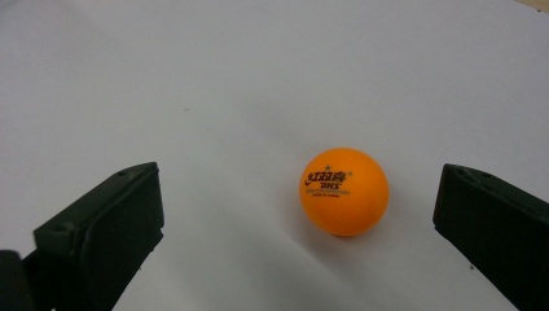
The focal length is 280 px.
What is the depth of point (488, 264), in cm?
7.6
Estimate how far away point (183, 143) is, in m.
0.163
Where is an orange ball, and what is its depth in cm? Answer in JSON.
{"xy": [343, 184], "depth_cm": 11.1}
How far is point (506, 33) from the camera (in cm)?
20.8
